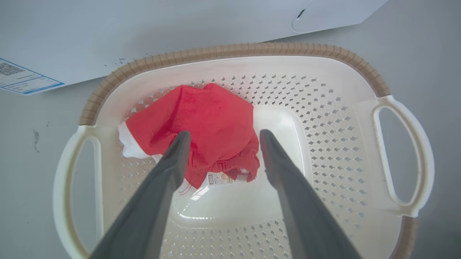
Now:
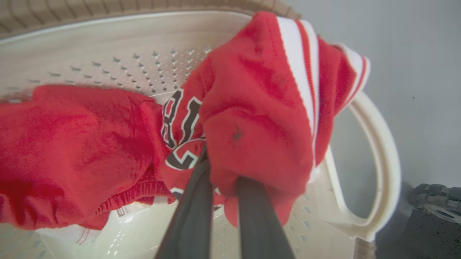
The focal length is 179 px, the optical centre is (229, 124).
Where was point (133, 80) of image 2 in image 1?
[248, 86]
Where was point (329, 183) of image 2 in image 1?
[382, 176]
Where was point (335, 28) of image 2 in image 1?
[392, 73]
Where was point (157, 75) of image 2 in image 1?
[264, 85]
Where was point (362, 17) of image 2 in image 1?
[417, 67]
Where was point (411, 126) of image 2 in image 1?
out of view
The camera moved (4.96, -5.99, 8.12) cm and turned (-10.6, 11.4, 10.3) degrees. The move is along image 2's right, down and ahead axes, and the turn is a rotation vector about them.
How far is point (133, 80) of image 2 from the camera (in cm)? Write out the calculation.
Match in image 1: (248, 86)
Lens distortion: small
Without the rotation = (248, 86) rotated by (10.6, -11.4, -10.3) degrees = (202, 50)
Disparity in x = 202 − 133 = 69 px
Pixels from centre = 202 − 229 = -27 px
Depth = (focal length × move right − pixels from centre × move ahead) ÷ disparity = (179 × 4.96 − (-27) × 8.12) ÷ 69 = (887.84 − (-219.24)) ÷ 69 = 1107.08 ÷ 69 = 16.0 cm
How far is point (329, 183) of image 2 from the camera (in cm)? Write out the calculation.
Match in image 1: (382, 176)
Lens distortion: too large to triangulate
Estimated depth ≈ 15.2 cm
